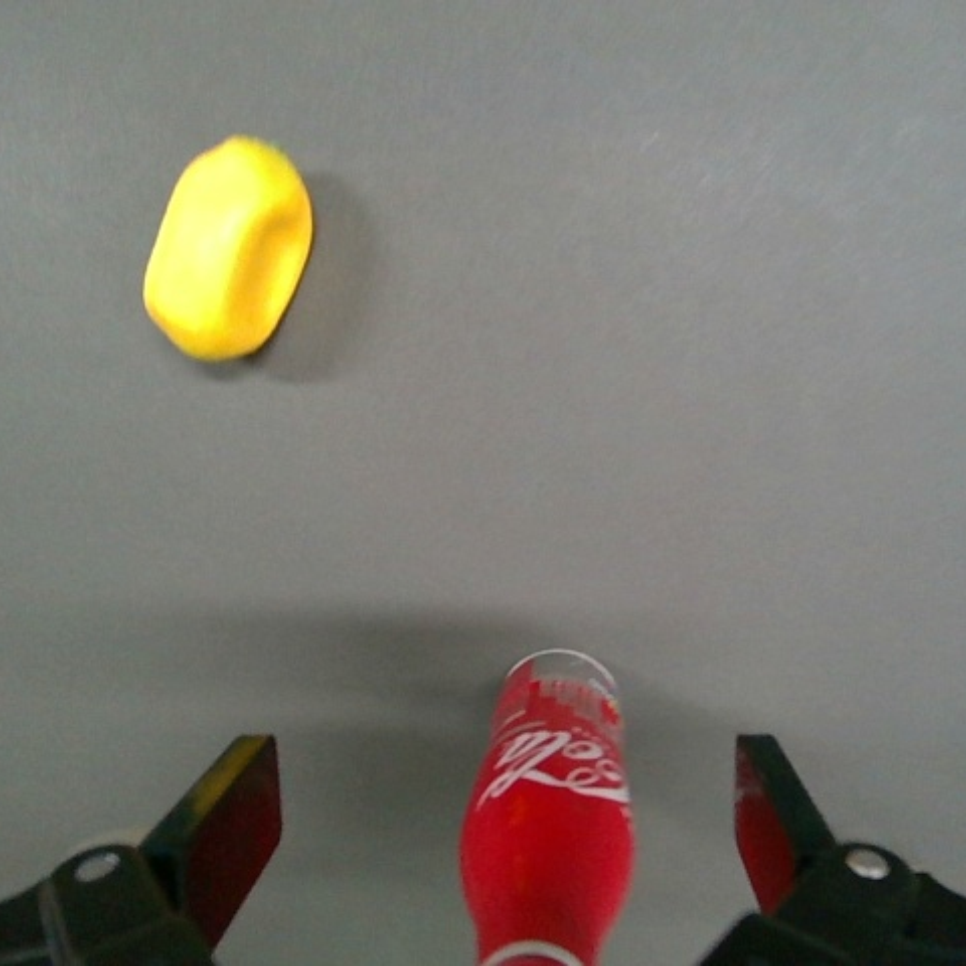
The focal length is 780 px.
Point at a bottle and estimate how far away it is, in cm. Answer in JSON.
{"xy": [548, 836], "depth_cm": 19.7}
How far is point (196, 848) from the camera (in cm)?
11.1
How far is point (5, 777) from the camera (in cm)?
34.0
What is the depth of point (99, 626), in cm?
33.1
